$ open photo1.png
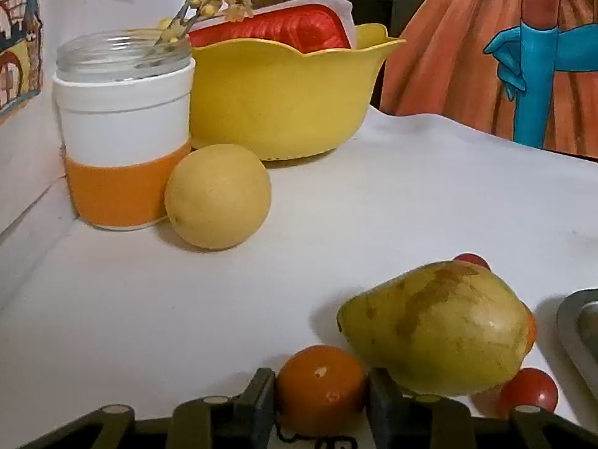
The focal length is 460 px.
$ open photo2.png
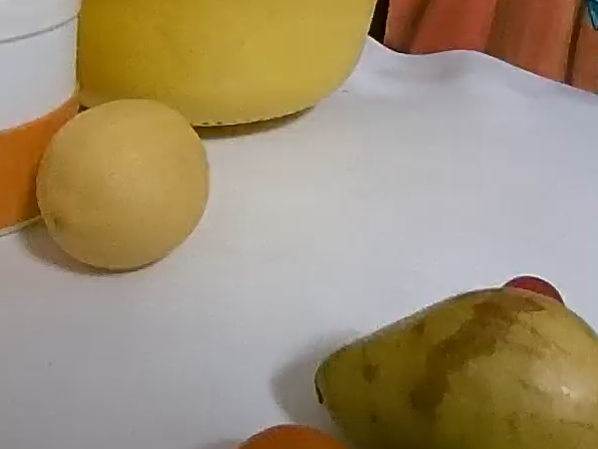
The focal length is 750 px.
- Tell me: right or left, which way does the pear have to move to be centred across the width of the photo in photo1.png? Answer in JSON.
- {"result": "left"}
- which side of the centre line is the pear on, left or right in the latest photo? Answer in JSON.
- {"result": "right"}
